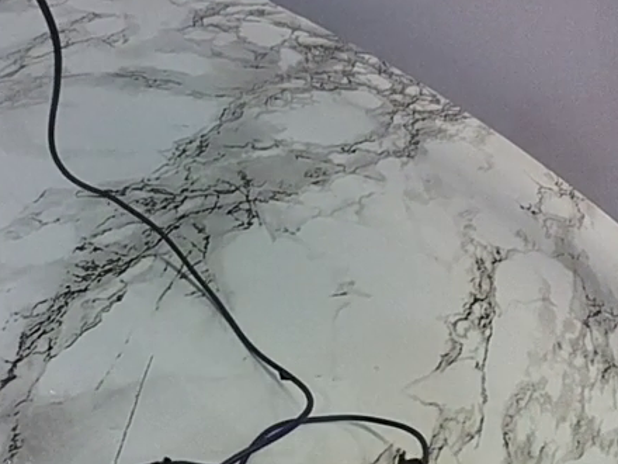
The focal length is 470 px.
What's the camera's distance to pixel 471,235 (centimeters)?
~25 centimeters
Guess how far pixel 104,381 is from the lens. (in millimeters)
~130 millimeters
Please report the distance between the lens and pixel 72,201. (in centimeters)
~17 centimeters
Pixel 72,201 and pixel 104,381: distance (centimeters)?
~8 centimeters
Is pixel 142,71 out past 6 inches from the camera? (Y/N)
Y
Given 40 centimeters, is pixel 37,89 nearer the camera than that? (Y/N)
Y
